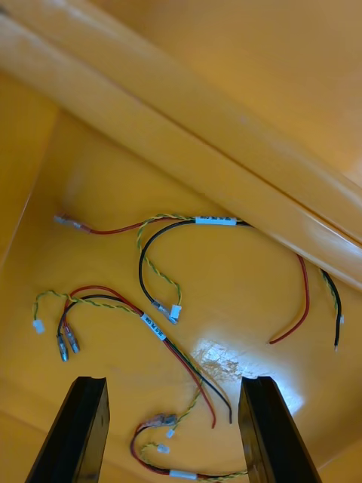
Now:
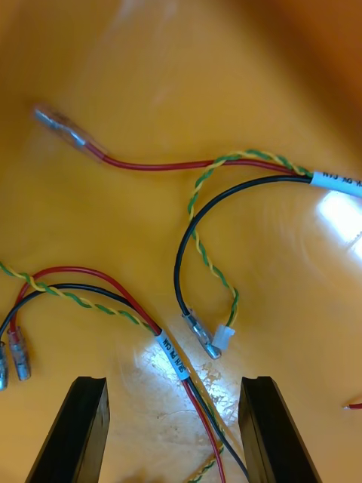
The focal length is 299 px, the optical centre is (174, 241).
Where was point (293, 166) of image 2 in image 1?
[182, 217]
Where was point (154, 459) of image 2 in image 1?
[163, 395]
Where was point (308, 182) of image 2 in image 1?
[194, 222]
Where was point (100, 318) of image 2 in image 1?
[110, 311]
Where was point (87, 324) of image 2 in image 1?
[104, 316]
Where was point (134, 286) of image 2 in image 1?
[123, 291]
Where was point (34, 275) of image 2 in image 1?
[70, 294]
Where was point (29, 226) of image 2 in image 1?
[62, 269]
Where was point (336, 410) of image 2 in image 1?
[263, 346]
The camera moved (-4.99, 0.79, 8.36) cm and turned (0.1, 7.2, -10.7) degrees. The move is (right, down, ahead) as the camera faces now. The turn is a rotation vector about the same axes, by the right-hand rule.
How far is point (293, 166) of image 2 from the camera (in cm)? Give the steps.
Match in image 1: (182, 217)
Lens distortion: small
With the camera's turn undone = (182, 217) rotated by (-0.1, -7.2, 10.7) degrees = (149, 216)
Disparity in x = 149 - 293 = -144 px
Pixels from centre = 149 - 174 = -25 px
Depth = (focal length × move right - pixels from centre × move ahead) / disparity = (299 × (-4.99) - (-25) × 8.36) / (-144) = (-1492.01 - (-209)) / (-144) = -1283.01 / (-144) = 8.9 cm
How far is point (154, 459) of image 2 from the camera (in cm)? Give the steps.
Match in image 1: (163, 395)
Lens distortion: too large to triangulate
Estimated depth ≈ 14.5 cm
